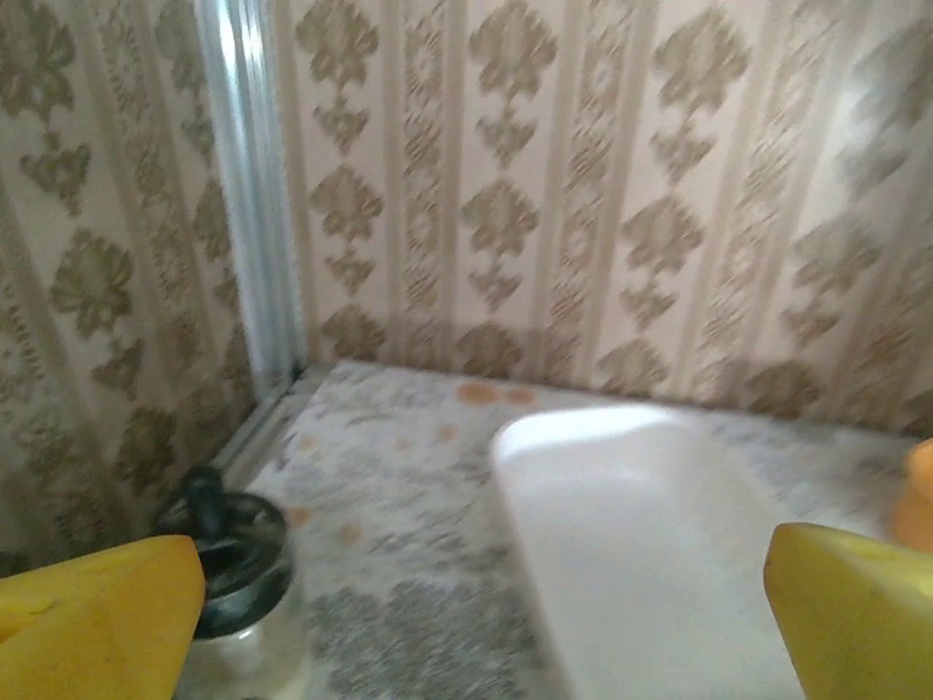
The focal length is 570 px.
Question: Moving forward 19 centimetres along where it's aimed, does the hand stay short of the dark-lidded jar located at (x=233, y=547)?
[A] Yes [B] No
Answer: [B] No

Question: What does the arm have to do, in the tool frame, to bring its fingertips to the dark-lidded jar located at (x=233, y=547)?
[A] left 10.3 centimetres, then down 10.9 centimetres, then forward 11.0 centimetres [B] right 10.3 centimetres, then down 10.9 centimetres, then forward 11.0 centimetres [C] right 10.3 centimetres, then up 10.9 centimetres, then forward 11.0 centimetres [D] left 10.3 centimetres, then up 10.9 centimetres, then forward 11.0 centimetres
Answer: [A] left 10.3 centimetres, then down 10.9 centimetres, then forward 11.0 centimetres

